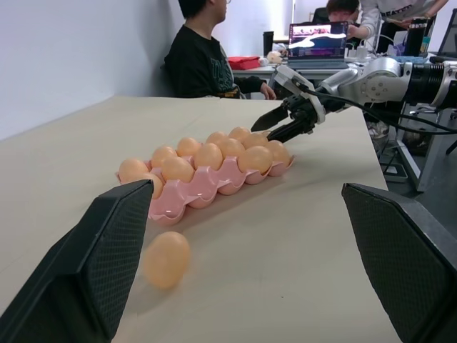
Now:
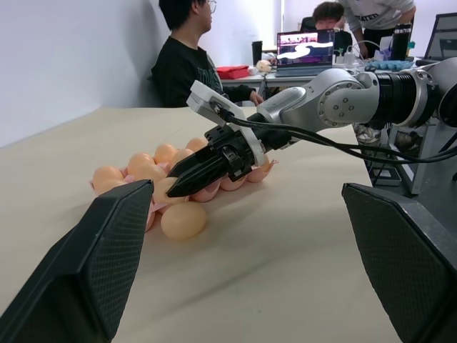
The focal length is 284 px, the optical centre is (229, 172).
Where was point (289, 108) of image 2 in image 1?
moved
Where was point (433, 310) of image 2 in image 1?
on the gripper
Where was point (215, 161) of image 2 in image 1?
moved
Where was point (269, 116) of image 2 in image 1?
moved
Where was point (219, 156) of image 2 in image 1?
moved
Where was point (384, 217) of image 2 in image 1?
on the gripper
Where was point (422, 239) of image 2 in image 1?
on the gripper
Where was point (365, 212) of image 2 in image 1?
on the gripper
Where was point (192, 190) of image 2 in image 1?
moved
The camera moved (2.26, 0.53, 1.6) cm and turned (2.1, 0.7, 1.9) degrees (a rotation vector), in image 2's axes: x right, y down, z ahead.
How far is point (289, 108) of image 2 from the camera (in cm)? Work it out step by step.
Match in image 1: it moved, so can't triangulate
Depth ≈ 31.7 cm
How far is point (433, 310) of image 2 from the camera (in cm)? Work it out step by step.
Match in image 1: it moves with the camera, so can't triangulate
Depth ≈ 6.0 cm
